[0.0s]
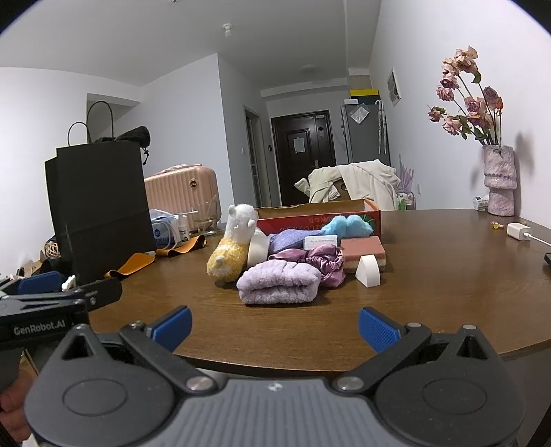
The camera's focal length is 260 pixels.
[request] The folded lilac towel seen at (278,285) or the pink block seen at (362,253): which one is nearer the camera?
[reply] The folded lilac towel
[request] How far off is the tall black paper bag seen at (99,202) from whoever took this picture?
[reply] Around 49.8 centimeters
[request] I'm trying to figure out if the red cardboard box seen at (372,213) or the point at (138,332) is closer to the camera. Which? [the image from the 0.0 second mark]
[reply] The point at (138,332)
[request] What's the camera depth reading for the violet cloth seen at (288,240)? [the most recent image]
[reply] Around 43.0 centimeters
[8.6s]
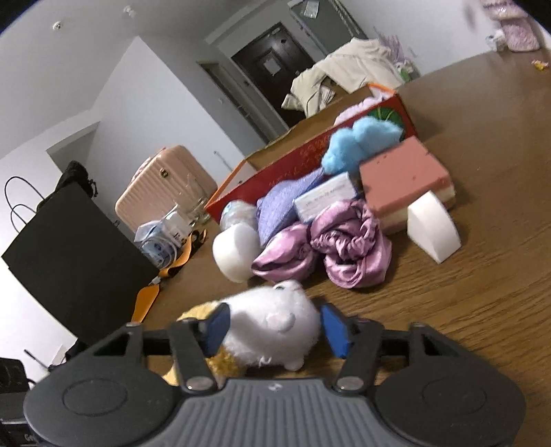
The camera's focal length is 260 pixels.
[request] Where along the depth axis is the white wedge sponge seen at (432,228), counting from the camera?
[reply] Around 13.9 centimeters
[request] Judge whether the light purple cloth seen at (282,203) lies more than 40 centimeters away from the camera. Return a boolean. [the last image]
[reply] False
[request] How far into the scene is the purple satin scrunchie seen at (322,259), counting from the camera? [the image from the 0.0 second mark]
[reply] Around 36.6 centimeters
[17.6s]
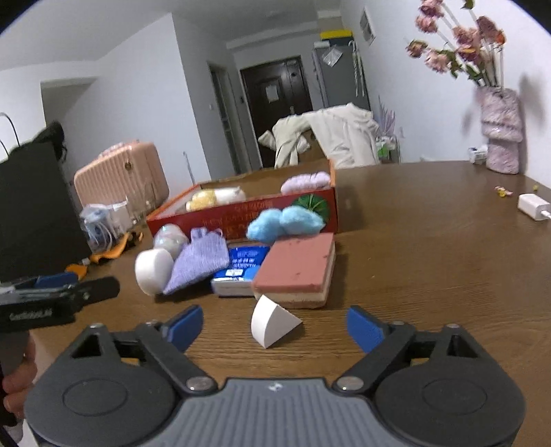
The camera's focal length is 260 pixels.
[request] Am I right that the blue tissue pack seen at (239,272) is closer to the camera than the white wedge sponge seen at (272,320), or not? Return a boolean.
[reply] False
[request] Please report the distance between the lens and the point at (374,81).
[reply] Around 205.4 centimeters
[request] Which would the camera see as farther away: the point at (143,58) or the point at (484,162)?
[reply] The point at (143,58)
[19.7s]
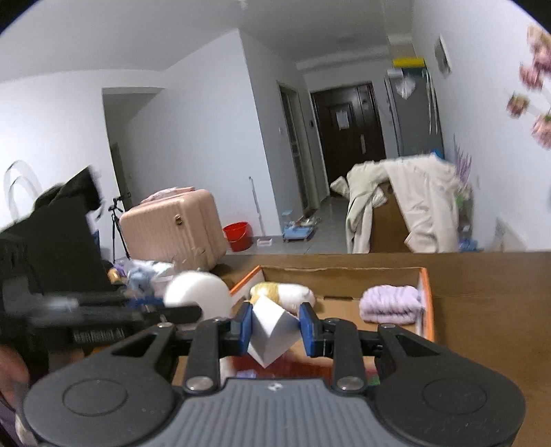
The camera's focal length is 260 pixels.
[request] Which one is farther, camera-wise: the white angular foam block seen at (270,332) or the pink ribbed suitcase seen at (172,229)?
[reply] The pink ribbed suitcase
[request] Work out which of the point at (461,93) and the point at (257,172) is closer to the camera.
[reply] The point at (461,93)
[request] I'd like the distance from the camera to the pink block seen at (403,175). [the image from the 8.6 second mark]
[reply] Around 18.6 centimeters
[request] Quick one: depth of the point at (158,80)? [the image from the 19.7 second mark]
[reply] Around 277.8 centimeters
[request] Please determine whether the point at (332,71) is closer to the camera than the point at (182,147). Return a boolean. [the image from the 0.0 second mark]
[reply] False
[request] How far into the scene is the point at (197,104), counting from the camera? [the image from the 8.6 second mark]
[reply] Around 249.0 centimeters
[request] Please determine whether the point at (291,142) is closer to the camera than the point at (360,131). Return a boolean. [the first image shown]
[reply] False
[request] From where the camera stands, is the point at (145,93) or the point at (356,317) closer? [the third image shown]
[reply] The point at (356,317)
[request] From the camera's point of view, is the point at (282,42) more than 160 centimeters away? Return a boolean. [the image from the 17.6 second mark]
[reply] True
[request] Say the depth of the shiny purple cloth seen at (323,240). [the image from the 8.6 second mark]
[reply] Around 19.0 centimeters
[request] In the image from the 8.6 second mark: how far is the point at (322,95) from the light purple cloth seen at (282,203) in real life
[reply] Around 105.8 centimeters
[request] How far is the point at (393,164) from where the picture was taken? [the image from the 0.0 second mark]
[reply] Around 280.8 centimeters
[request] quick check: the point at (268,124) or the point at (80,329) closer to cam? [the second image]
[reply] The point at (80,329)
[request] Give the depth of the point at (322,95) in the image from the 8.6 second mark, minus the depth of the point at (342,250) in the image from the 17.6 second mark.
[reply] 71.0 centimeters
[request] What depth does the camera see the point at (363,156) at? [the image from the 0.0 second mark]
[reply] Around 304.7 centimeters
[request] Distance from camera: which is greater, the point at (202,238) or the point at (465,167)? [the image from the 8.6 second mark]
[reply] The point at (202,238)
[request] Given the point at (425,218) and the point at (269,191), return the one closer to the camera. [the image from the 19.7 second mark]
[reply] The point at (425,218)
